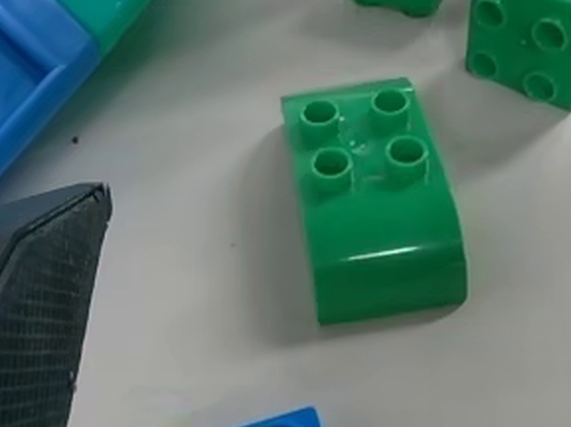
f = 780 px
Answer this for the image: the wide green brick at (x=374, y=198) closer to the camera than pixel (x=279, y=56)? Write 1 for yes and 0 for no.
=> 1
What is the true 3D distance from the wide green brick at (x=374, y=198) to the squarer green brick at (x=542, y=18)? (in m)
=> 0.066 meters
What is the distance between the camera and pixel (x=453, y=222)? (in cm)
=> 15.9 centimeters
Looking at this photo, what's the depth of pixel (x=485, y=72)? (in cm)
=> 21.0 centimeters
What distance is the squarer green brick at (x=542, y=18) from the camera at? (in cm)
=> 18.5 centimeters
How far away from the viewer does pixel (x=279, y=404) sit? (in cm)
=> 15.7 centimeters
